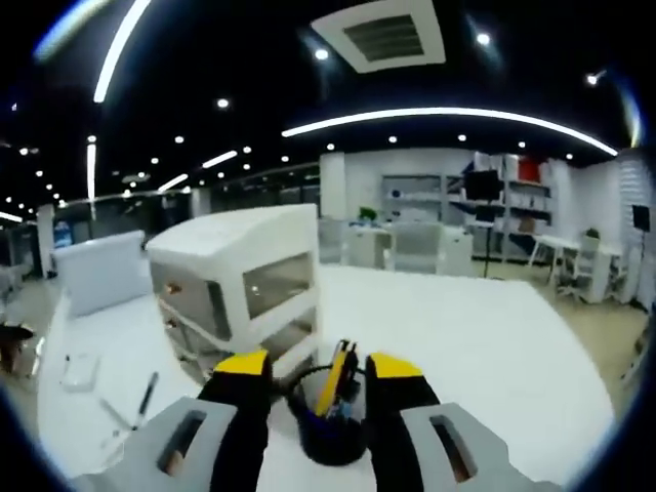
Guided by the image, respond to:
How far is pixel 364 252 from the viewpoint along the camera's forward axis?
257.3 cm

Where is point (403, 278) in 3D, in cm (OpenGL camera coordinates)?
(30.5, -9.1, -78.1)

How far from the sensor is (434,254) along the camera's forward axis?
66.01 inches

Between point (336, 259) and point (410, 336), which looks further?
point (336, 259)

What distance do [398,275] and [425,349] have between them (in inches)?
19.24

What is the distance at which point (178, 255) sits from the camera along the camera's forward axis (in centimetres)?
18.4

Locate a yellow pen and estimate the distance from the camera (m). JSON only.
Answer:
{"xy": [333, 381], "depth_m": 0.178}

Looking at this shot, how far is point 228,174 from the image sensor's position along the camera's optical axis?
212.63 inches

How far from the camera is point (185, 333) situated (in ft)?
0.748

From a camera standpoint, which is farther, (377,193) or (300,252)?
(377,193)

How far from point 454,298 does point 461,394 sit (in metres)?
0.389

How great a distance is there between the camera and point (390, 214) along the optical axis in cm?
495.4

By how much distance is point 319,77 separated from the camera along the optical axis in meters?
2.056

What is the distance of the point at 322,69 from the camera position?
188.2 centimetres

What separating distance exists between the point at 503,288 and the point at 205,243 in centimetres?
86.2

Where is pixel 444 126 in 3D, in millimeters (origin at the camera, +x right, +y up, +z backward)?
(2337, 2457, -3155)

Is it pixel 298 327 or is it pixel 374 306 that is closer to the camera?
pixel 298 327

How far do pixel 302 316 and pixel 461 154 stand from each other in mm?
5323

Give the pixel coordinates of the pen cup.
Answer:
(330, 436)
